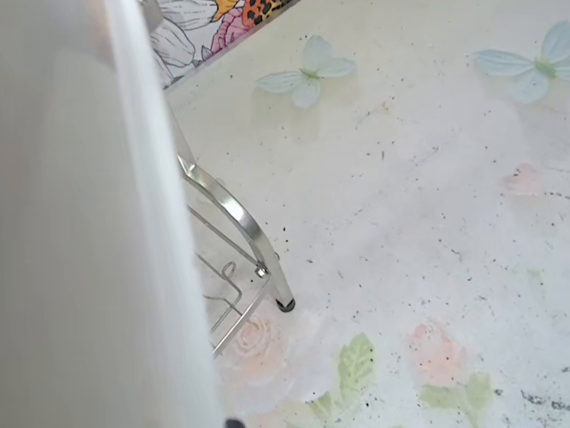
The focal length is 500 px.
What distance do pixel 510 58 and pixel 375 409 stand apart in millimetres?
379

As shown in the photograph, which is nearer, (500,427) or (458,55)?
(500,427)

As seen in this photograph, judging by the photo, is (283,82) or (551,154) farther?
(283,82)

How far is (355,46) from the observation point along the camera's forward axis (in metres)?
0.629

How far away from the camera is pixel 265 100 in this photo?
609 mm

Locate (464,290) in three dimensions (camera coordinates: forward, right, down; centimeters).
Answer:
(46.5, 14.6, 5.9)

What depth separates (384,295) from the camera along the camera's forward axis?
471 mm

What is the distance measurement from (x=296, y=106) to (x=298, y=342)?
262 mm

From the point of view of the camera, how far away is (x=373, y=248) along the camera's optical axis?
49.4 centimetres

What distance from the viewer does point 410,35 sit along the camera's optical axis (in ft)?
2.035

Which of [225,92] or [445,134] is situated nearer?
[445,134]

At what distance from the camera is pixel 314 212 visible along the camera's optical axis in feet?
1.708

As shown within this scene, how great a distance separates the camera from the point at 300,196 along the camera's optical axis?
0.534 metres

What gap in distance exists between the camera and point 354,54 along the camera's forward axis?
24.43 inches

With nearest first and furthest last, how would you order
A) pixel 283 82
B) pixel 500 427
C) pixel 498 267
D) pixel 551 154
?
pixel 500 427 → pixel 498 267 → pixel 551 154 → pixel 283 82

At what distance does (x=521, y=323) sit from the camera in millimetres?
446

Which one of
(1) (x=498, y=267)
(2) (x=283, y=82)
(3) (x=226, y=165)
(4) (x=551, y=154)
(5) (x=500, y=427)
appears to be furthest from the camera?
(2) (x=283, y=82)

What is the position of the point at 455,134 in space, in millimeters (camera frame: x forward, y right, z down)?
(541, 167, -78)

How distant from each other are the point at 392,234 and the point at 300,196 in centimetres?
9.8

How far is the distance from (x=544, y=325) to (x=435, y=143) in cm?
18.4

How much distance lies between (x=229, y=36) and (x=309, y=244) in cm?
33.4

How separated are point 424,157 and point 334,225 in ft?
0.377

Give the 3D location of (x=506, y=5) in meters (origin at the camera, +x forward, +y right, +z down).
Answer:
(0.619, 0.250, -0.229)
